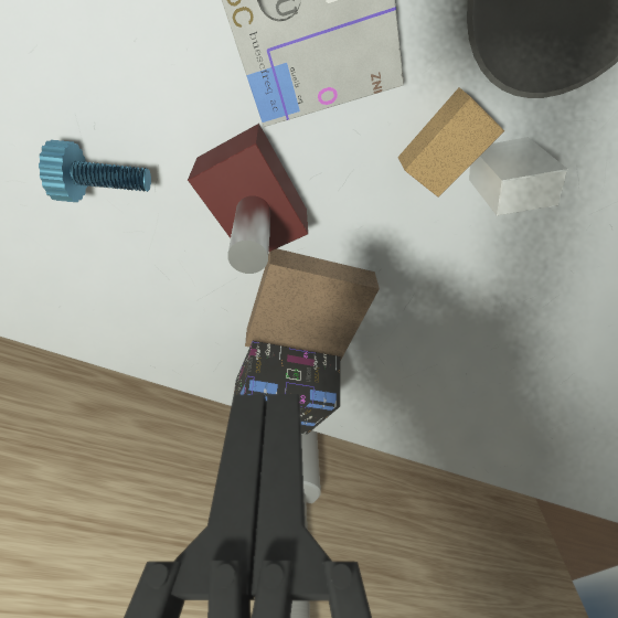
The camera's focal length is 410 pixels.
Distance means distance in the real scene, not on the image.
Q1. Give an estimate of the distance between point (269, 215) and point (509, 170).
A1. Approx. 154mm.

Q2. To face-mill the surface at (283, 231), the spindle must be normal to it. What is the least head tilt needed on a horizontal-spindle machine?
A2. Approx. 90°.

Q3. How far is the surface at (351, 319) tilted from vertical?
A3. Approx. 90°.

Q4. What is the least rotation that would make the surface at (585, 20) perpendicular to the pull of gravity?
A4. Approx. 25°.

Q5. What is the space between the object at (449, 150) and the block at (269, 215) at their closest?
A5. Approx. 76mm.

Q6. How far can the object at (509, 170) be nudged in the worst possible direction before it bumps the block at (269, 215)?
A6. Approx. 123mm.

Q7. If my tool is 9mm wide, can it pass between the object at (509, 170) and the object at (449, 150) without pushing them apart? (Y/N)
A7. N.

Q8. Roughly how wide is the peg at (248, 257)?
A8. Approx. 23mm.

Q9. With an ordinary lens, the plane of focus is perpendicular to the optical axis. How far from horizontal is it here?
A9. Approx. 42°.

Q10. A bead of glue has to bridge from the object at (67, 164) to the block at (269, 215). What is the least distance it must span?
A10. Approx. 30mm.

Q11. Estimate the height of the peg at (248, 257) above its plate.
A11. Approx. 54mm.

